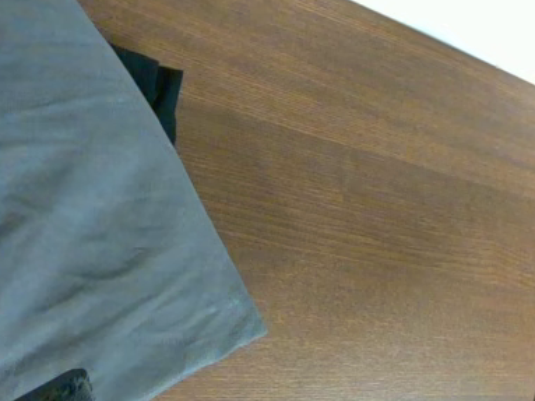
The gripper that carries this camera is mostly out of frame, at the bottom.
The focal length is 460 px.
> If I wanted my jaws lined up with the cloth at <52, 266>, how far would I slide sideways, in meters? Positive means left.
0.133
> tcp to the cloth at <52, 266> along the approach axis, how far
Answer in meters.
0.124
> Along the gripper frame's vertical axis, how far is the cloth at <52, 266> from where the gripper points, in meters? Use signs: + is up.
-0.043
